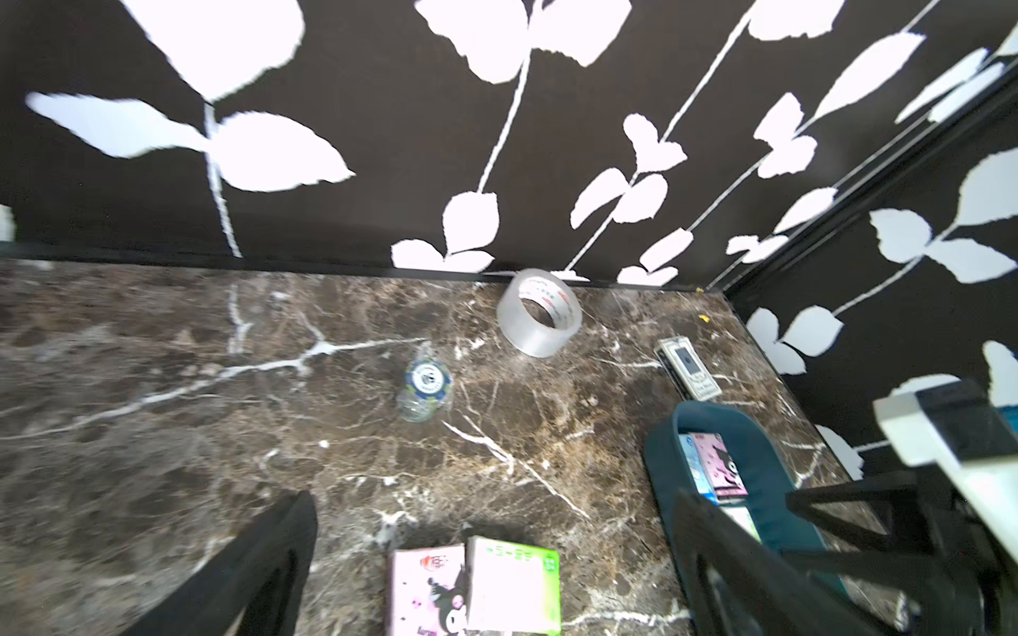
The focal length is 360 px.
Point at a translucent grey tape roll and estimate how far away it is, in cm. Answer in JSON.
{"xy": [535, 285], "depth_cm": 47.5}
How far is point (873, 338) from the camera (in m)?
0.614
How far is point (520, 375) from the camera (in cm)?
41.8
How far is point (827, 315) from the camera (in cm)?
66.6
